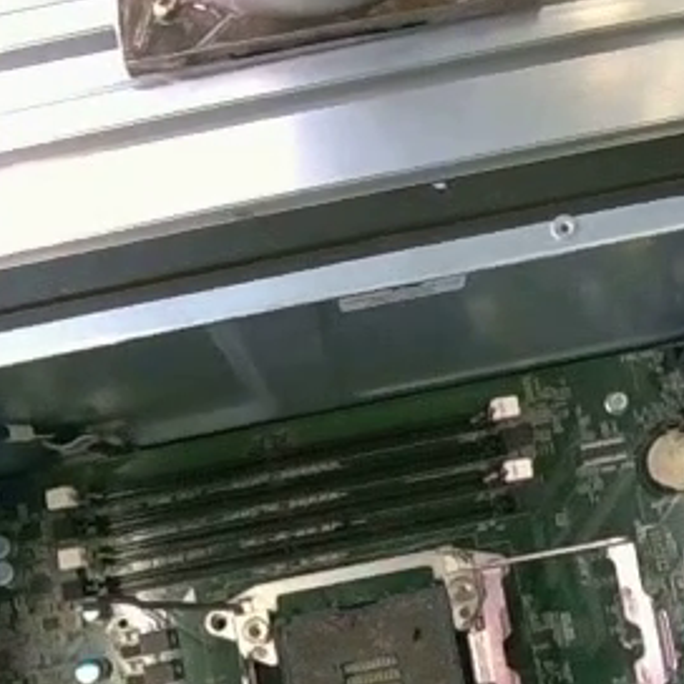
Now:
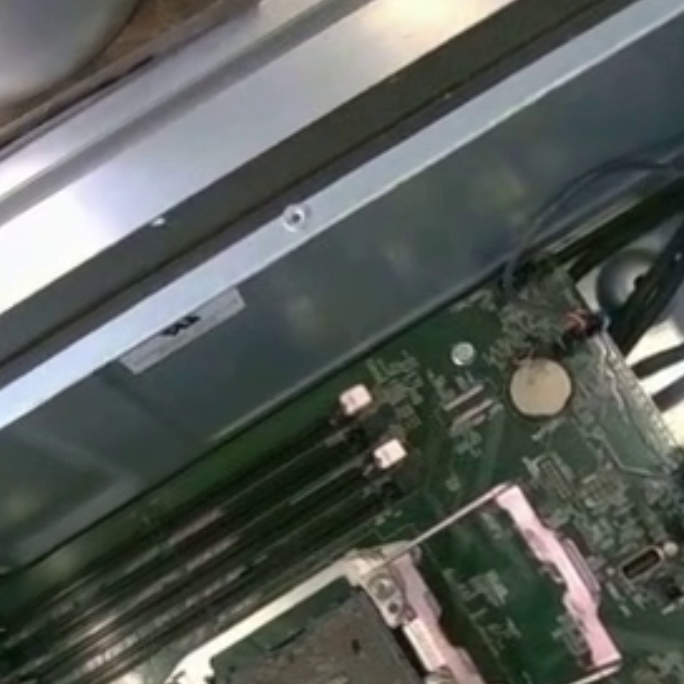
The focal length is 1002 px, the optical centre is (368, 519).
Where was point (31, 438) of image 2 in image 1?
[225, 338]
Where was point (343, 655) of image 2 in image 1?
[402, 638]
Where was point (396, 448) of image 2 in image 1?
[525, 467]
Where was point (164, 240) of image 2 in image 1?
[436, 204]
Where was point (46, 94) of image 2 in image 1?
[315, 20]
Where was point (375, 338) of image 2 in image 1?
[539, 359]
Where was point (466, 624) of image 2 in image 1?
[527, 653]
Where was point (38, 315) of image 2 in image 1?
[300, 229]
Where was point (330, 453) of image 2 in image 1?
[460, 449]
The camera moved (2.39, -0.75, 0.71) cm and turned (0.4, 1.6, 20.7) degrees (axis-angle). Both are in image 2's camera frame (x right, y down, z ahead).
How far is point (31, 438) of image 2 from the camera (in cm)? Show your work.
Match in image 1: (225, 338)
Lens distortion: small
Corrected for the turn = (225, 338) rotated by (-0.4, -1.6, -20.7) degrees = (143, 412)
Parallax in x = 143 − 31 = 112 px
Pixels from centre = 143 − 368 = -225 px
Depth = (focal length × move right − pixels from centre × move ahead) ÷ parallax = (1002 × 2.39 − (-225) × 0.71) ÷ 112 = (2394.78 − (-159.75)) ÷ 112 = 2554.53 ÷ 112 = 22.8 cm
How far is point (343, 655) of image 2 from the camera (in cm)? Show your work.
Match in image 1: (402, 638)
Lens distortion: small
Corrected for the turn = (402, 638) rotated by (-0.4, -1.6, -20.7) degrees = (416, 630)
Parallax in x = 416 − 343 = 73 px
Pixels from centre = 416 − 368 = 48 px
Depth = (focal length × move right − pixels from centre × move ahead) ÷ parallax = (1002 × 2.39 − 48 × 0.71) ÷ 73 = (2394.78 − 34.08) ÷ 73 = 2360.7 ÷ 73 = 32.3 cm
